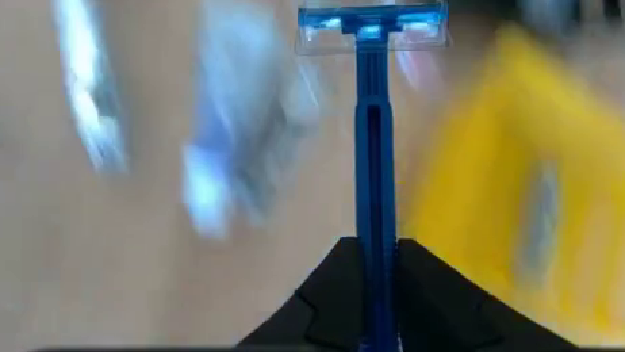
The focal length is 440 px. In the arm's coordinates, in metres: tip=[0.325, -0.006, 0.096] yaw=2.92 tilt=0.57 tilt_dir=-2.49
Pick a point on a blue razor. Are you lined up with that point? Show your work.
Blue razor: at (371, 146)
Going straight down, the gripper lands at: (273, 237)
Error right in the picture ≈ -0.007 m (as if seen from straight overhead; perspective puts the point's pixel right of the landing spot)
Error up in the picture ≈ 0.026 m
Picture right, in the arm's axes = (cos(yaw), sin(yaw)) = (cos(2.92), sin(2.92)) = (-0.976, 0.220)
Picture up, in the arm's axes = (-sin(yaw), cos(yaw)) = (-0.220, -0.976)
Move = error right × picture right + error up × picture up = -0.007 × (-0.976, 0.220) + 0.026 × (-0.220, -0.976) = (0.001, -0.027) m
New position = tip + move = (0.325, -0.006) + (0.001, -0.027) = (0.326, -0.033) m
Length of the move = √(0.001² + (-0.027)²) = 0.027 m
Lined up (within 0.02 m)? 0.027 ≥ 0.02, so no
